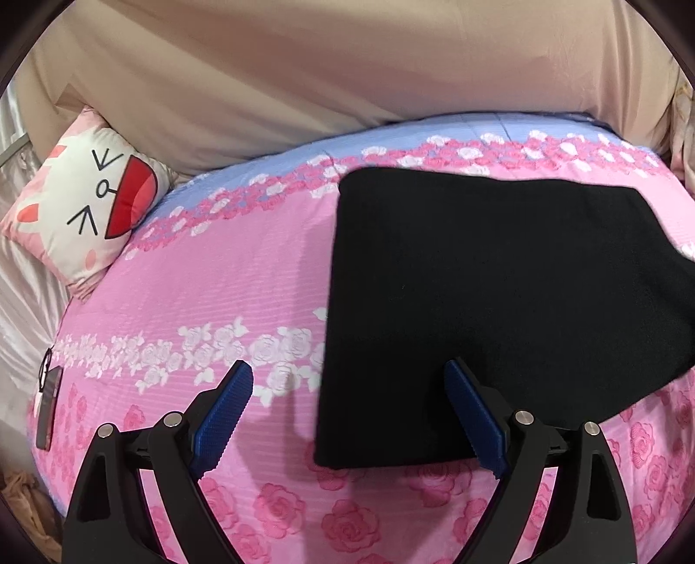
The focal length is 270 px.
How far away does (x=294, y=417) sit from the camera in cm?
14.7

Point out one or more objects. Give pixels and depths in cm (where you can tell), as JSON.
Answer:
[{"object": "beige curtain", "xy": [326, 78], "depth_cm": 30.5}, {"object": "white cat-face pillow", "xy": [87, 208]}, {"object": "pink rose bedspread", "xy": [209, 300], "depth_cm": 23.4}, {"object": "black pants", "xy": [500, 304], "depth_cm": 12.3}]

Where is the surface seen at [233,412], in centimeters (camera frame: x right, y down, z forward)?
(-4.5, 4.7, 9.0)

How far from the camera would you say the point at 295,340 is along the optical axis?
183 mm

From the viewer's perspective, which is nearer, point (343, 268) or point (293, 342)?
point (343, 268)

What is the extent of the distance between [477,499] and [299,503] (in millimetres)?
94

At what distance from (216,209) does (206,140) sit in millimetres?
176

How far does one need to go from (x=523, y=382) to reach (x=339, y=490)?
10.8cm

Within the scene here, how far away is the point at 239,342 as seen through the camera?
193 millimetres

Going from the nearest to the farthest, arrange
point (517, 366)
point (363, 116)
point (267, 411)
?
point (517, 366)
point (267, 411)
point (363, 116)

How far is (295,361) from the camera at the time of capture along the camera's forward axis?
0.567 feet

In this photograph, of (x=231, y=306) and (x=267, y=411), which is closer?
(x=267, y=411)

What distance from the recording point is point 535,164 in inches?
10.42

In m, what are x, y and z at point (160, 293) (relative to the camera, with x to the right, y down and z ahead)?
(-0.229, 0.003, 0.267)

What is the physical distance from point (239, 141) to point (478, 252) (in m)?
0.467

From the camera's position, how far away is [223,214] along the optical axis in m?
0.349

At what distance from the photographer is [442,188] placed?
0.576 ft

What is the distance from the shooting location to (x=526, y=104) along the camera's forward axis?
310 millimetres
